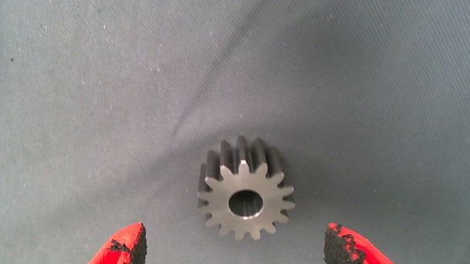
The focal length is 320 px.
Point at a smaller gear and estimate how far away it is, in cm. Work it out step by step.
Position in the image: (245, 200)
Edges: (199, 188), (292, 188)
Apparent span = 292 - 199 = 93 px
Real span ≈ 4.0 cm
Distance from the camera = focal length × real span / apparent span = 320 × 4.0 / 93 = 13.8 cm
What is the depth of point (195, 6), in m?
0.124
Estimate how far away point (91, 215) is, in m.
0.177
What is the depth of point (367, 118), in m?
0.144
